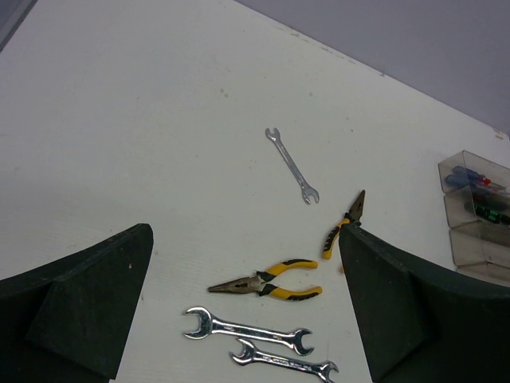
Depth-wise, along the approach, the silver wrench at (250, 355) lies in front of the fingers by 0.4in.
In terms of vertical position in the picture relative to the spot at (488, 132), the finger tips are further down.
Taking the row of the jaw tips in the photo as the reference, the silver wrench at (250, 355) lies below it.
